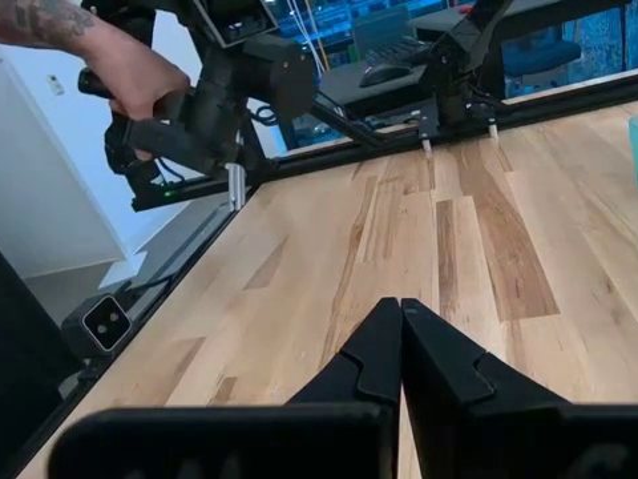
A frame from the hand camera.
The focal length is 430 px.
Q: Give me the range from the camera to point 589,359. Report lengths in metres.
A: 0.245 m
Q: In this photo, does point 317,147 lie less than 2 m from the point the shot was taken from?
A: yep
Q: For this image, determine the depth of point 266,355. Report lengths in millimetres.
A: 348 mm
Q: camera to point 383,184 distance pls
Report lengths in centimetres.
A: 59.5 cm
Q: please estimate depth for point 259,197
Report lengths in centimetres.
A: 72.1 cm
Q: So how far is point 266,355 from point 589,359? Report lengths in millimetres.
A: 230 mm
